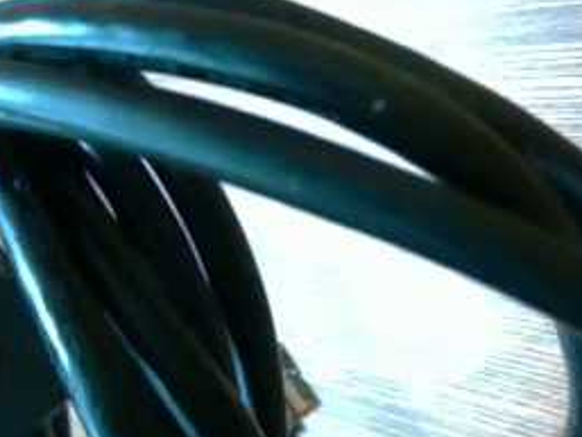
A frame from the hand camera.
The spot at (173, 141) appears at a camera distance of 6.3 cm.
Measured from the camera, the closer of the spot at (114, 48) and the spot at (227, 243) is the spot at (114, 48).
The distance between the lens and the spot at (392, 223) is 6.1 cm.
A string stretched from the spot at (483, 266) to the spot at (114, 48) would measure 3.9 cm.
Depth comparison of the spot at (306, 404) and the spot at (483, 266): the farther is the spot at (306, 404).
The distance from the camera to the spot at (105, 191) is 8.2 cm.
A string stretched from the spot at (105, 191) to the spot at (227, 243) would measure 1.7 cm.
